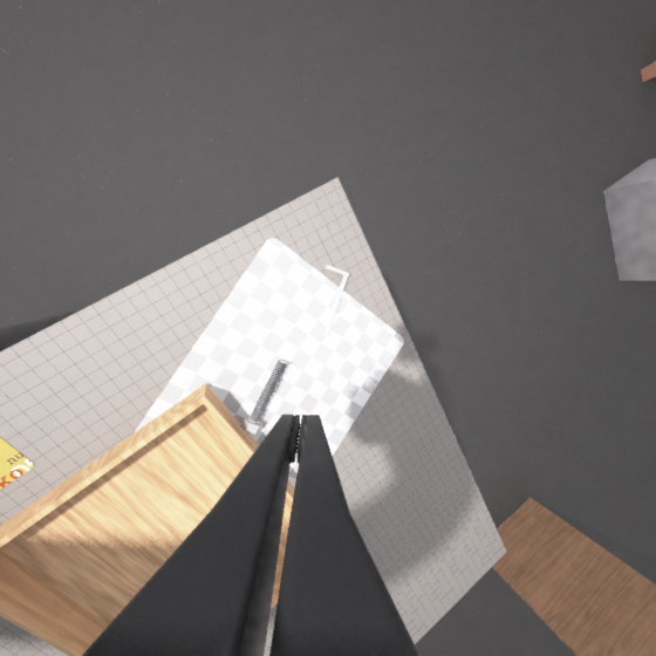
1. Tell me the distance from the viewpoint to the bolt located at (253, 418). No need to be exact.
About 31 cm from the camera.
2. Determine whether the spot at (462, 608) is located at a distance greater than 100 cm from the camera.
Yes.
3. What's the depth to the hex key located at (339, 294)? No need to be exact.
Depth: 33 cm.
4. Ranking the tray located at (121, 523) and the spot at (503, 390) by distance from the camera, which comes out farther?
The spot at (503, 390) sits farther back.
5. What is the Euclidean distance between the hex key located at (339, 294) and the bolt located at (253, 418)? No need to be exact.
About 16 cm, straight-line.
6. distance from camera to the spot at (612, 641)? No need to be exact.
Approximately 124 cm.
